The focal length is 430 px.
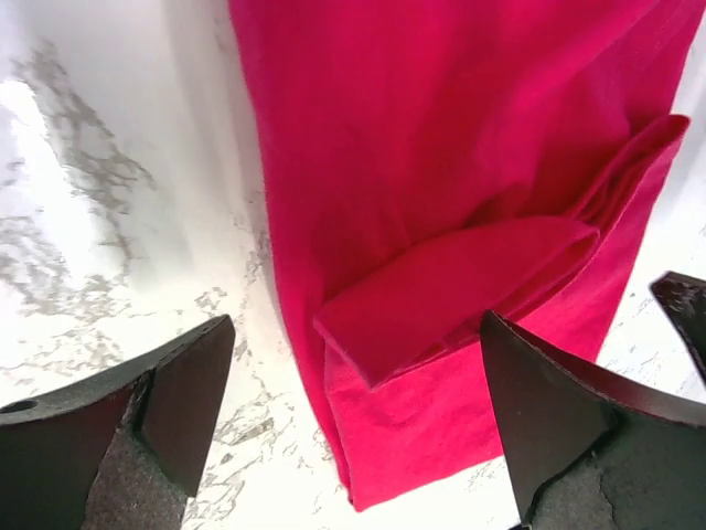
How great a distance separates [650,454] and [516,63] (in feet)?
0.501

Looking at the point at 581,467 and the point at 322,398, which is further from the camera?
the point at 322,398

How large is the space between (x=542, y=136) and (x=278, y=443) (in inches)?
8.21

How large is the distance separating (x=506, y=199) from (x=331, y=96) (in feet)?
0.312

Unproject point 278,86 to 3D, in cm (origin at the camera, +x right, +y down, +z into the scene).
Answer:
(-2.7, -6.0, 14.3)

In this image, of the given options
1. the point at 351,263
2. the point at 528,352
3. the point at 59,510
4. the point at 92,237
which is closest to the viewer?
the point at 59,510

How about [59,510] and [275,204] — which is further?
[275,204]

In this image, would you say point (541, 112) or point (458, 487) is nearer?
point (541, 112)

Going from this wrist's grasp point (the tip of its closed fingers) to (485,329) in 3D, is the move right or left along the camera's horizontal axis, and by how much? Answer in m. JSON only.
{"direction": "right", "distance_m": 0.043}

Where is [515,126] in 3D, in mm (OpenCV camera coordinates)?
(67, -60, 184)

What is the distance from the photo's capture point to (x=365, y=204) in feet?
0.572

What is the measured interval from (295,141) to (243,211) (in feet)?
0.112

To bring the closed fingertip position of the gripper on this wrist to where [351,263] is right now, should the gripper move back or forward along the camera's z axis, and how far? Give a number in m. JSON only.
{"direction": "forward", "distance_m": 0.034}

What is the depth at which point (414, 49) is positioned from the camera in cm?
15.5

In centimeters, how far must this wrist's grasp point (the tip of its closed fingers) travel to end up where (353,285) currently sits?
3.3

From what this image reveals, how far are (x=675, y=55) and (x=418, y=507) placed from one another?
35.1 cm

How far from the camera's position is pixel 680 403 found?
0.238ft

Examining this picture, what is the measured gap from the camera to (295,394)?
8.96 inches

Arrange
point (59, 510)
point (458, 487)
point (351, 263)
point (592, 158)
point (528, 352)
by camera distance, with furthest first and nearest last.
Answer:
point (458, 487), point (592, 158), point (351, 263), point (528, 352), point (59, 510)

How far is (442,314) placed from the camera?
165mm

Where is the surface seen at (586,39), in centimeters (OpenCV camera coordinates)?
(8.9, -8.9, 16.8)

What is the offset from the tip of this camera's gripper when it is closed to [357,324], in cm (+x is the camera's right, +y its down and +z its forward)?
(0.1, 0.3, 1.6)

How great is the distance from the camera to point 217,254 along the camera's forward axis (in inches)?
6.70

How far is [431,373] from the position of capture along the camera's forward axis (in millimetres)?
230

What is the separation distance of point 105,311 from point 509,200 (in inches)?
6.91

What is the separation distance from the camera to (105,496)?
0.243 ft

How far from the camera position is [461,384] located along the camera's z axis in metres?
0.249
